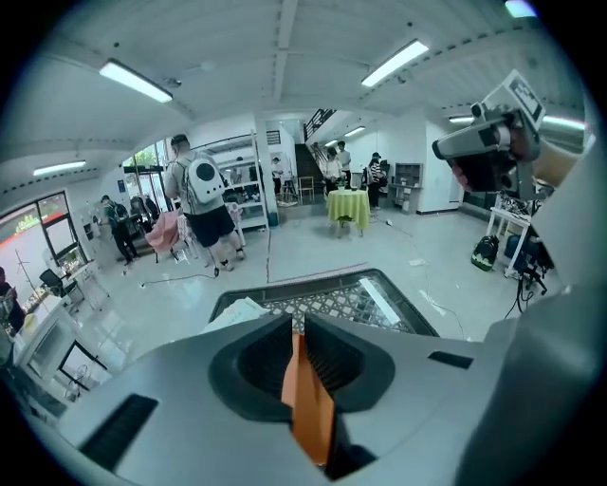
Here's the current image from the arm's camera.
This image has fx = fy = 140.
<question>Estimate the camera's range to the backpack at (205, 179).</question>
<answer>1.19 m</answer>
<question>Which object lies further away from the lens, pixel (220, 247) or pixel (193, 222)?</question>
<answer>Pixel (220, 247)</answer>
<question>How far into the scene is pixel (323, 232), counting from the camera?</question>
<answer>2.61 m</answer>
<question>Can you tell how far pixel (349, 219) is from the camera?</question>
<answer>2.11 m</answer>
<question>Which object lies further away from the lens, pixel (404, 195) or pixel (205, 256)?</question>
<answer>Pixel (404, 195)</answer>
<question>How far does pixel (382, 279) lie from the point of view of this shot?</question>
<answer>0.48 m</answer>
